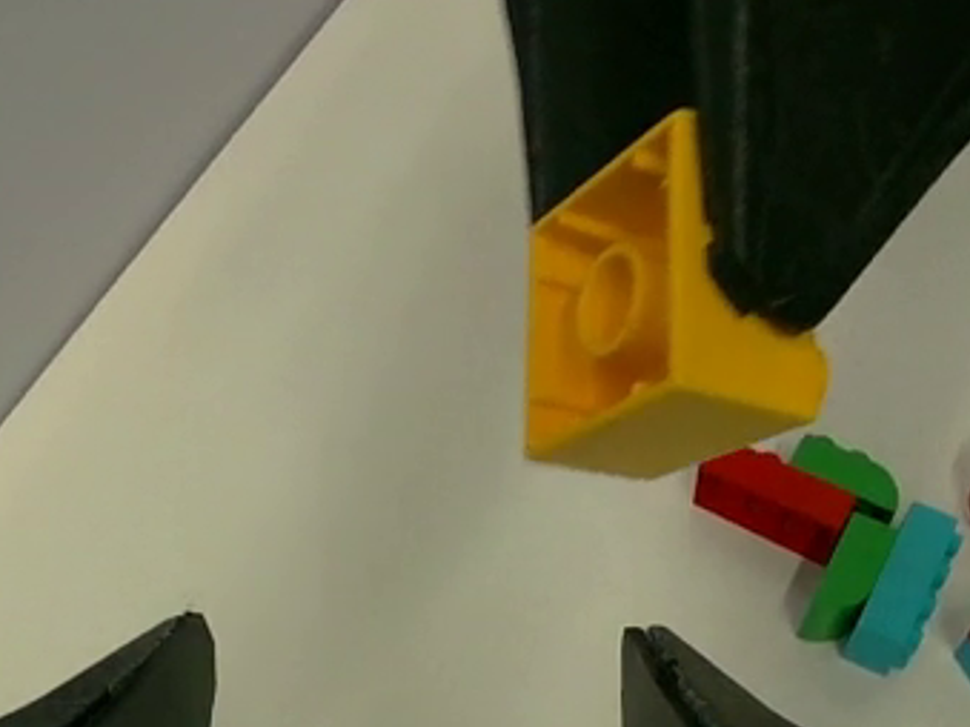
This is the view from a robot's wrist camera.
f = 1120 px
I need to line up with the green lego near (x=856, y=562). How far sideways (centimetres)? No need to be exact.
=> right: 16
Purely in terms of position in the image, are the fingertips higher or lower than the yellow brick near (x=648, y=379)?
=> lower
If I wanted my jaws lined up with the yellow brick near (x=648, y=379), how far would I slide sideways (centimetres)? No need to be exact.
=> right: 3
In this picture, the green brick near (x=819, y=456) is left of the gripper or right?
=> right
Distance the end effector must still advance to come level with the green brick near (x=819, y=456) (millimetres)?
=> 239
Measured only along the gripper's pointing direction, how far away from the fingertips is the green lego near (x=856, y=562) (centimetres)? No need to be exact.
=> 19
